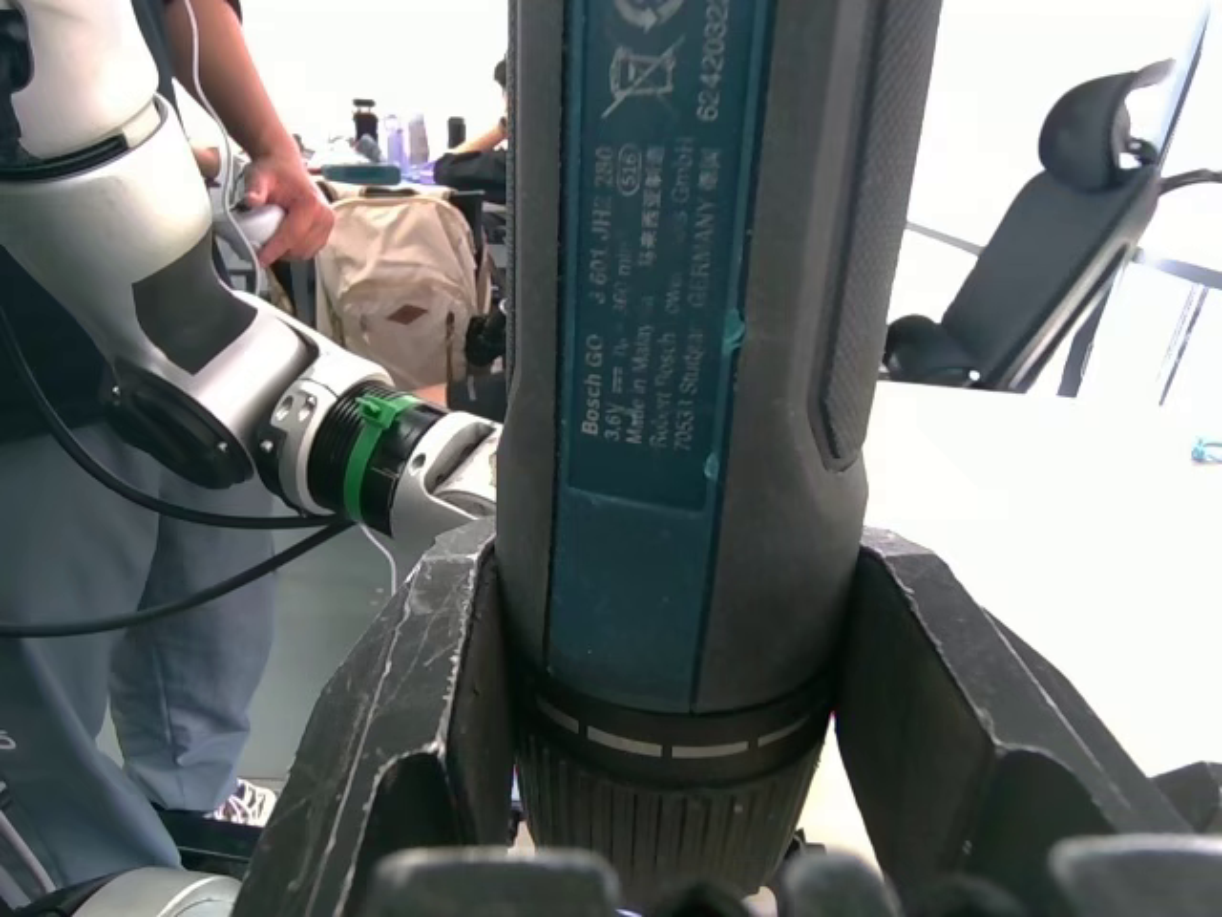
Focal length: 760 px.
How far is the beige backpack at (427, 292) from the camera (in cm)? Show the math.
True span ≈ 28.5 cm
Edges: (317, 283), (488, 297)
Apparent span = √((488 - 317)² + (297 - 283)²) = 172 px
Depth = focal length × true span / apparent span = 760 × 28.5 / 172 = 125.9 cm
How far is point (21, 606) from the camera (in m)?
0.567
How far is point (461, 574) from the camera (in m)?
0.075
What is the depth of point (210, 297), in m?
0.282
